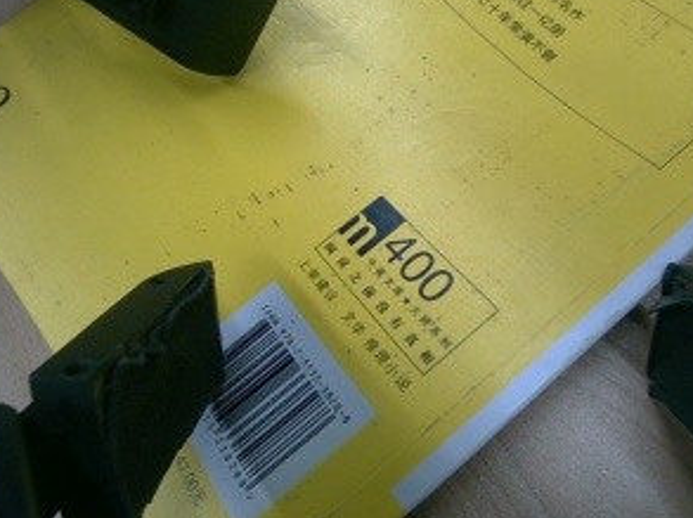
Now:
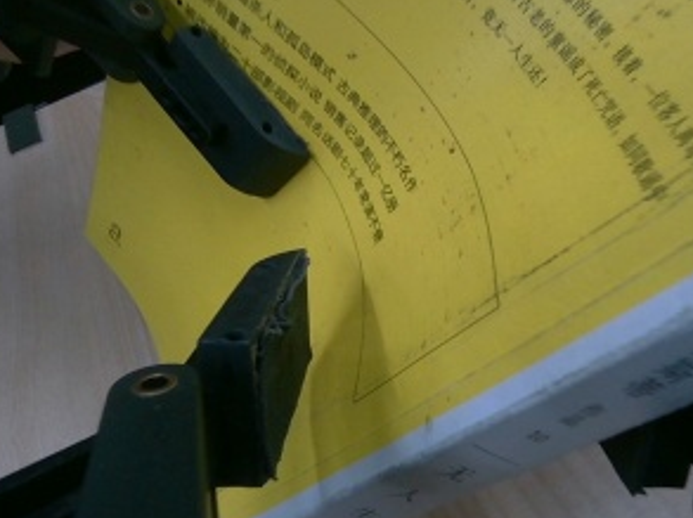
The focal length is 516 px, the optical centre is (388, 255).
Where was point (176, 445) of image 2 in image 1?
on the gripper
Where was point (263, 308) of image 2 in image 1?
on the gripper
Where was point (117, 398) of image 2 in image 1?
on the gripper
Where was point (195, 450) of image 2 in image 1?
on the gripper
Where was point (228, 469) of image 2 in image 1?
on the gripper
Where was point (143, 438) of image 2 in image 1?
on the gripper
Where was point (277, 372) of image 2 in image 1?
on the gripper
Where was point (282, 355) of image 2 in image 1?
on the gripper
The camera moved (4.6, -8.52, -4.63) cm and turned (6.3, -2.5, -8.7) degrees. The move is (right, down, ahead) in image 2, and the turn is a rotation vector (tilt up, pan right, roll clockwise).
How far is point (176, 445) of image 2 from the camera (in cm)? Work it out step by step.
Match in image 1: it moves with the camera, so can't triangulate
Estimated depth ≈ 5.6 cm
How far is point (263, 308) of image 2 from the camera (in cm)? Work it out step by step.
Match in image 1: it moves with the camera, so can't triangulate
Estimated depth ≈ 7.9 cm
